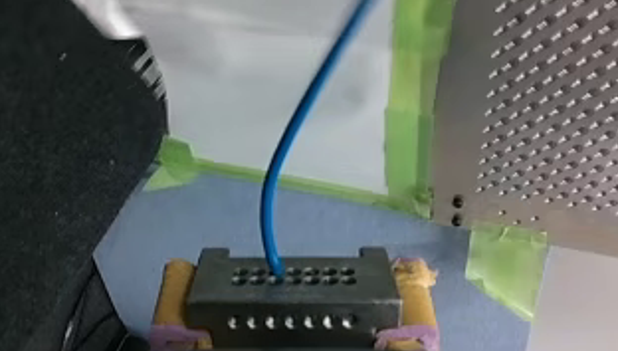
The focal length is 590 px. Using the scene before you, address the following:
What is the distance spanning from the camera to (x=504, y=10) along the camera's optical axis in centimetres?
43.6

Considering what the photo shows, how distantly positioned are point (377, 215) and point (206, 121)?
0.21 meters

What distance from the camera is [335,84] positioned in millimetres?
537

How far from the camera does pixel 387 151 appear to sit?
585 millimetres

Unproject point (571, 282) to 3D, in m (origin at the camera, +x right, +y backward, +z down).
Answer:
(0.270, -0.623, 0.110)

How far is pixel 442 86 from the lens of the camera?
503mm

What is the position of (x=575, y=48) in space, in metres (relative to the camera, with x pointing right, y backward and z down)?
(0.192, -0.442, -0.091)

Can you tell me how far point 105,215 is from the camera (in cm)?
60.3

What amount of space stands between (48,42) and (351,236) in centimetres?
38.7

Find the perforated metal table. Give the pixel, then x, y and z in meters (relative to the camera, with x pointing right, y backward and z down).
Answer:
(579,90), at (0.204, -0.464, -0.064)

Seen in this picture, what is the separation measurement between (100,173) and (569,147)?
433mm

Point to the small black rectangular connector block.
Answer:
(290, 314)

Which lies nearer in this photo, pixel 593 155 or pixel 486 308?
pixel 593 155

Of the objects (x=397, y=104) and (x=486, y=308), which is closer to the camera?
(x=397, y=104)

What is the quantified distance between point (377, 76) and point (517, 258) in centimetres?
24.1

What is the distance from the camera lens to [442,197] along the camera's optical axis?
0.61 meters

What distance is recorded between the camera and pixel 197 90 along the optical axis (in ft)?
1.98

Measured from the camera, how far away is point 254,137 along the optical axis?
624 millimetres
